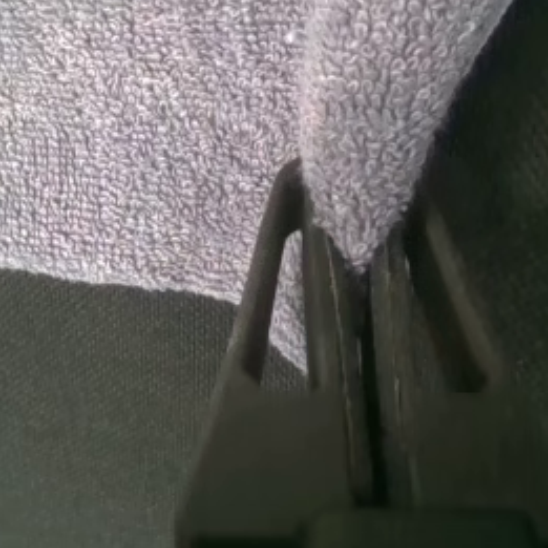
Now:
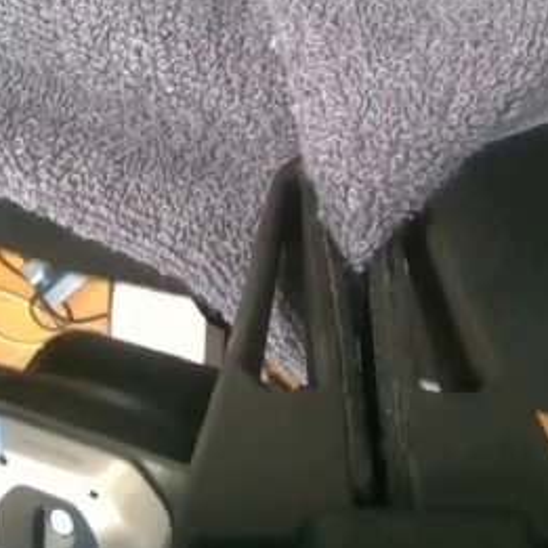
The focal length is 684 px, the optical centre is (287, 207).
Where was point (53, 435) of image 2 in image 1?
out of view
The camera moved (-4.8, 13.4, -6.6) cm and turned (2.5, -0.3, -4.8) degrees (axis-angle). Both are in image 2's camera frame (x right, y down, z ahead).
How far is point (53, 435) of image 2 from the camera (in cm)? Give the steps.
In image 1: out of view, so can't triangulate
Depth by eye ≈ 38.0 cm
